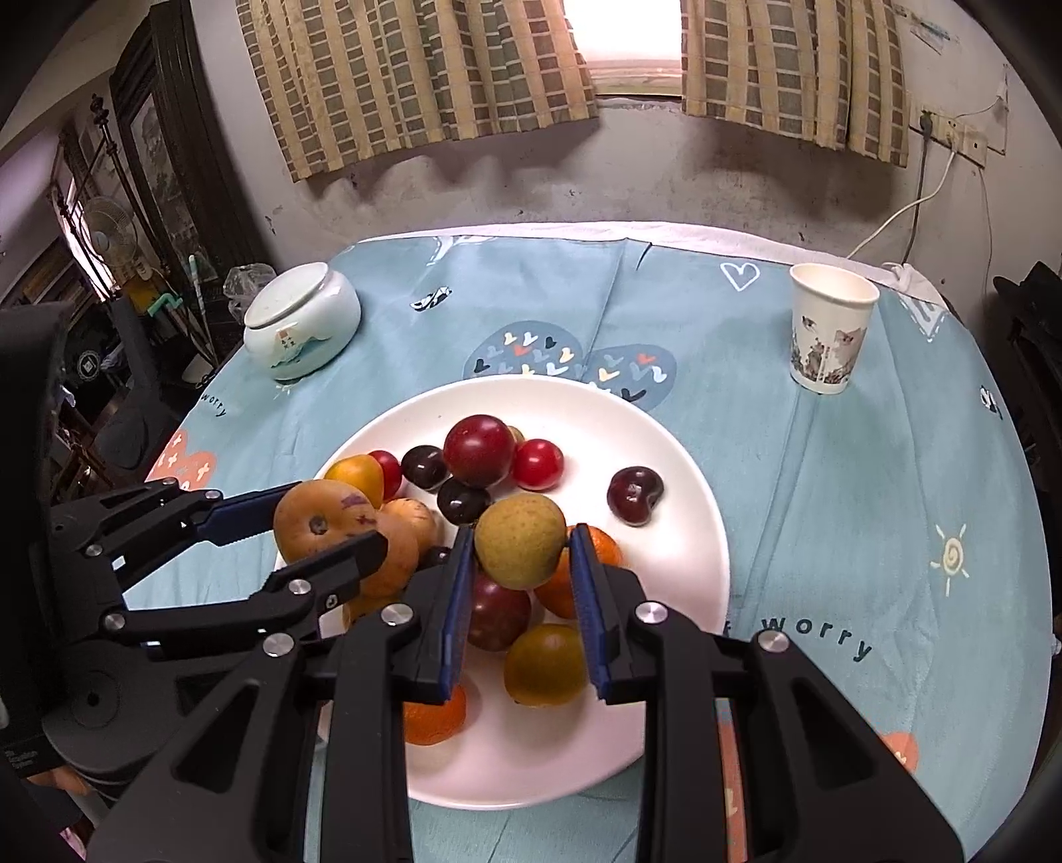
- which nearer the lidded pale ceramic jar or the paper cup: paper cup
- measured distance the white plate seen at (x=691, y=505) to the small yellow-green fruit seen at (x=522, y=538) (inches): 4.9
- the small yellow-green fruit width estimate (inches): 1.0
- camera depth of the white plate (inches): 7.8
